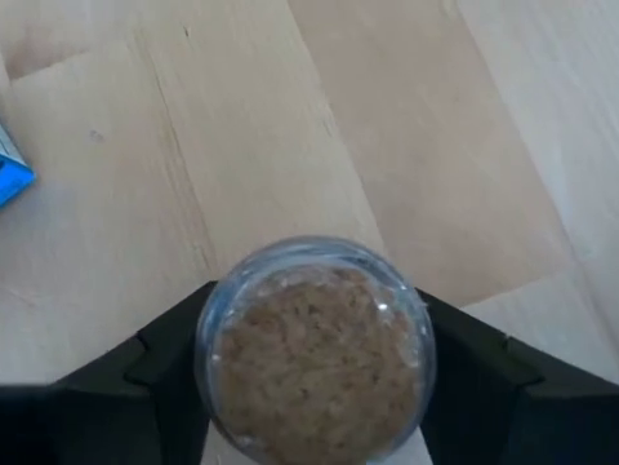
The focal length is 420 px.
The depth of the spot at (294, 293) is 7.0 cm.
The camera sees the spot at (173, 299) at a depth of 12.0 cm.
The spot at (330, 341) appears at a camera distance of 6.9 cm.
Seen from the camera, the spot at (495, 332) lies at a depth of 8.0 cm.
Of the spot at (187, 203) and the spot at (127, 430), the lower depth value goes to the spot at (127, 430).
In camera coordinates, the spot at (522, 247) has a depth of 12.1 cm.
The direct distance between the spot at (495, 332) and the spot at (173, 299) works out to 8.4 cm.
